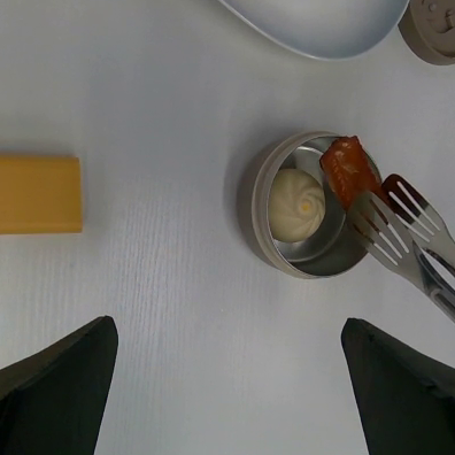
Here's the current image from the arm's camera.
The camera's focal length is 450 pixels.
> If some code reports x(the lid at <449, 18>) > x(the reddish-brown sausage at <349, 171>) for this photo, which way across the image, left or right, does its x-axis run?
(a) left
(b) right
(b)
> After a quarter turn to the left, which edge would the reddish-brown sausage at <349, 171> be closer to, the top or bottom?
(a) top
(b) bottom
(a)
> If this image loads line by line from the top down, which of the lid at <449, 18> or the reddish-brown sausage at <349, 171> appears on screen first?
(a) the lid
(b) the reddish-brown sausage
(a)
